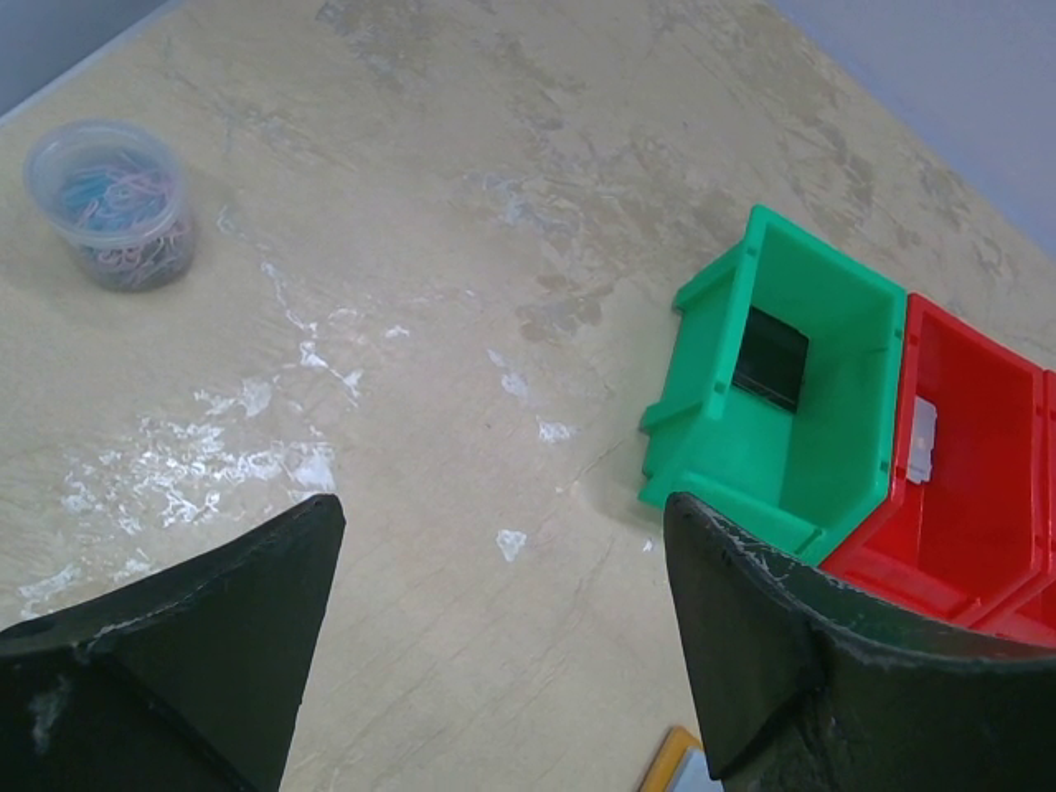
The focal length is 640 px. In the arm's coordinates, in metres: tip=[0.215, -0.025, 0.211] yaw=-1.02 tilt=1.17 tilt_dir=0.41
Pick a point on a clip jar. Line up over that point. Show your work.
Clip jar: at (116, 202)
Spot straight below the gripper: (388, 564)
Error right in the picture ≈ -0.139 m
Error up in the picture ≈ 0.152 m
Picture right, in the arm's axes = (cos(yaw), sin(yaw)) = (cos(-1.02), sin(-1.02)) = (0.523, -0.852)
Picture up, in the arm's axes = (-sin(yaw), cos(yaw)) = (0.852, 0.523)
Move = error right × picture right + error up × picture up = -0.139 × (0.523, -0.852) + 0.152 × (0.852, 0.523) = (0.057, 0.198) m
Goal = tip + move = (0.215, -0.025) + (0.057, 0.198) = (0.272, 0.173) m
Length of the move = √(0.057² + 0.198²) = 0.206 m
Already lined up (within 0.02 m)? 0.206 ≥ 0.02, so no
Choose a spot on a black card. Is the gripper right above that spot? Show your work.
Black card: at (771, 358)
Spot straight below the gripper: (388, 564)
Error right in the picture ≈ 0.248 m
Error up in the picture ≈ 0.141 m
Picture right, in the arm's axes = (cos(yaw), sin(yaw)) = (cos(-1.02), sin(-1.02)) = (0.523, -0.852)
Picture up, in the arm's axes = (-sin(yaw), cos(yaw)) = (0.852, 0.523)
Move = error right × picture right + error up × picture up = 0.248 × (0.523, -0.852) + 0.141 × (0.852, 0.523) = (0.250, -0.138) m
Goal = tip + move = (0.215, -0.025) + (0.250, -0.138) = (0.465, -0.163) m
Length of the move = √(0.250² + (-0.138)²) = 0.286 m
Lined up (within 0.02 m)? 0.286 ≥ 0.02, so no
